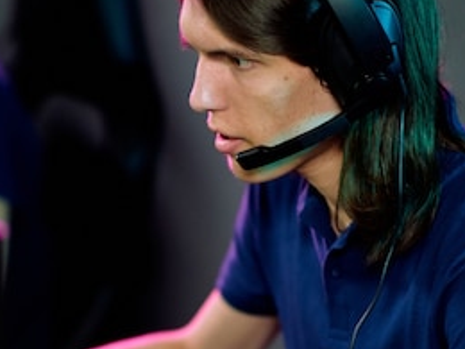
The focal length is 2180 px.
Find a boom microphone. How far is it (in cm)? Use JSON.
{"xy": [292, 144], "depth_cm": 177.7}
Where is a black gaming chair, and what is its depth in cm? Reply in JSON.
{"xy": [88, 120], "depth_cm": 262.5}
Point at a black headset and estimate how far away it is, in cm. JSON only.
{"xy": [347, 4], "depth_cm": 170.8}
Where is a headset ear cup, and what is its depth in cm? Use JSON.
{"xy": [349, 65], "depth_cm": 172.7}
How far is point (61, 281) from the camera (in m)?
2.658
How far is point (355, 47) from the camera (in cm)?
171.1
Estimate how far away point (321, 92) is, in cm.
178.2
